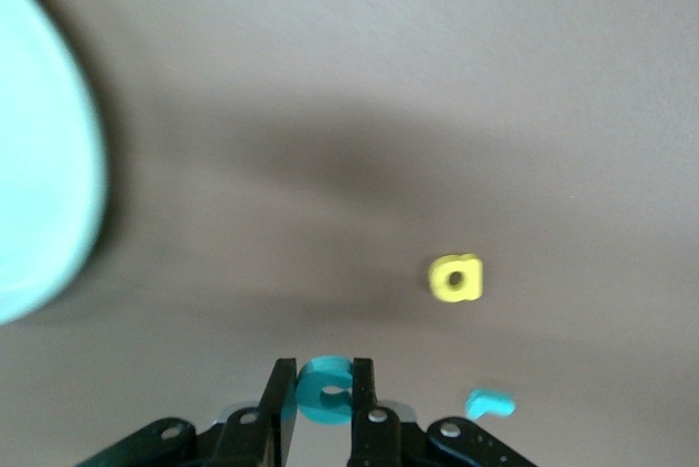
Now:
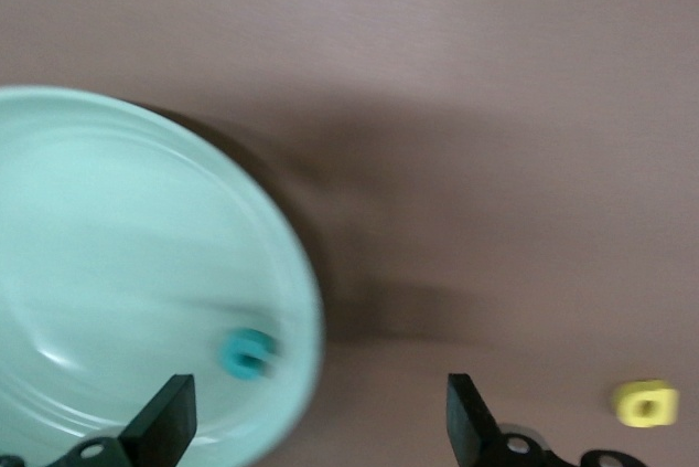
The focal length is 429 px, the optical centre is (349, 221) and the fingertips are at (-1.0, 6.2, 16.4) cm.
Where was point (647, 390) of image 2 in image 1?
[458, 261]
